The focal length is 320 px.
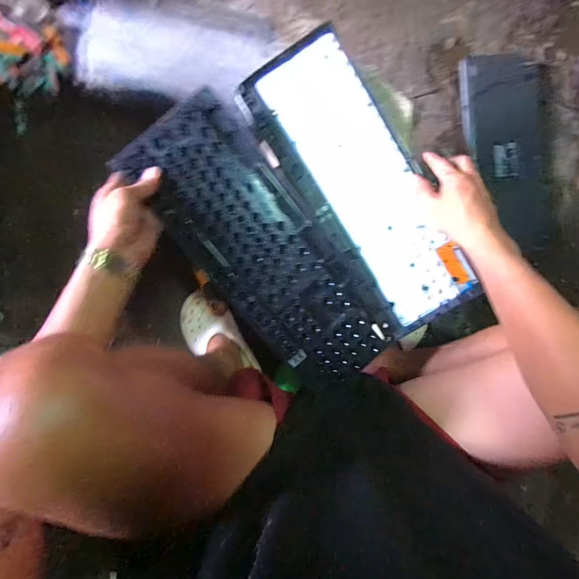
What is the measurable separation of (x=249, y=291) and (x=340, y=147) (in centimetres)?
25.3

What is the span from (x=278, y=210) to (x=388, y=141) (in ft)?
0.64

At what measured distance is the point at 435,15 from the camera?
0.70 meters

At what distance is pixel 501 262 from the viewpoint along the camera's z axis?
14.31 inches

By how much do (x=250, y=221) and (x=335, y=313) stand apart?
0.589ft

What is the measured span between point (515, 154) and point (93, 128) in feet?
3.03

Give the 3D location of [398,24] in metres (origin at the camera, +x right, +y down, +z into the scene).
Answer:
(0.240, -0.581, 0.702)

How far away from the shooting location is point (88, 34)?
662 mm

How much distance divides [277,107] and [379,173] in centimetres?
18.2

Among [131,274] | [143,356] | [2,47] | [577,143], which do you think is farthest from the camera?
[577,143]

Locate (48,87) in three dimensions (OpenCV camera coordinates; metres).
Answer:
(-0.497, -0.417, 0.660)

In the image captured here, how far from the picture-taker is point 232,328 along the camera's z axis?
0.66 metres

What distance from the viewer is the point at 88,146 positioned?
712mm

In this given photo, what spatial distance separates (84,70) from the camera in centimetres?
66.6

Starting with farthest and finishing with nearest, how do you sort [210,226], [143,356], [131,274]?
[210,226]
[131,274]
[143,356]

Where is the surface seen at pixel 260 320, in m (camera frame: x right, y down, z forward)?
(-0.041, 0.045, 0.457)

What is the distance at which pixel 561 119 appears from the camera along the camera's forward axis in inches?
29.38

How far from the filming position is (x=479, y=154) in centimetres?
69.9

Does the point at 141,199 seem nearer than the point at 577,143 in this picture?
Yes

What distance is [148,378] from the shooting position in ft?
1.10

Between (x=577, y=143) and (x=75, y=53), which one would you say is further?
(x=577, y=143)

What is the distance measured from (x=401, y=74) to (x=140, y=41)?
0.57 meters

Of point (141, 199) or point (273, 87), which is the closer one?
point (141, 199)
